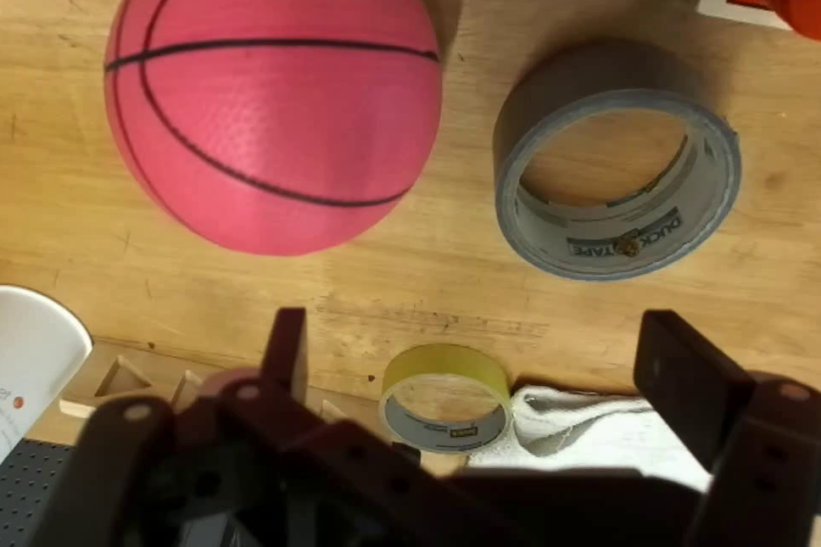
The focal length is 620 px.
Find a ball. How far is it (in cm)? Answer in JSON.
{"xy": [273, 66], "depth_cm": 17.1}
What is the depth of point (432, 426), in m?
0.43
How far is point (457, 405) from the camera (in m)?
0.42
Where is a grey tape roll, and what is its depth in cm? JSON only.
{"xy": [612, 240], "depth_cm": 28.0}
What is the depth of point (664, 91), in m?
0.22
